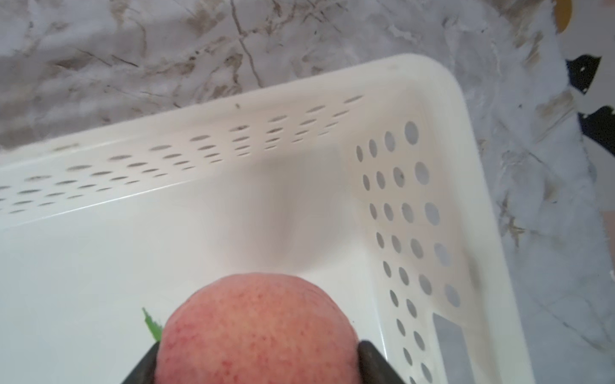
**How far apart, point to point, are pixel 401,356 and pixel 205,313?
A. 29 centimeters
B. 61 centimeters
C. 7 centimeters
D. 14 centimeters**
D.

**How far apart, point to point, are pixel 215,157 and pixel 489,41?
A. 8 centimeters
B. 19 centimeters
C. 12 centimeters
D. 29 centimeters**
B.

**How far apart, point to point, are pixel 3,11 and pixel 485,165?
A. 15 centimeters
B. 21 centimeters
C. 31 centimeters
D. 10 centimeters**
C.

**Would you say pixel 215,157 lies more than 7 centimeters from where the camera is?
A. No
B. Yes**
B.

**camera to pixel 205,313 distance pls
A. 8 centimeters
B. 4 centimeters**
A.

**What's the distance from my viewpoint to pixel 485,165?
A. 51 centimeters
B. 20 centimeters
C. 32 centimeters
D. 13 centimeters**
B.

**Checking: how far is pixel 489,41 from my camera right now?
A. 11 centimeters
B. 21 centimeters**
B.

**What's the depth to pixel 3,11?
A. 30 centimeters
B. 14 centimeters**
B.

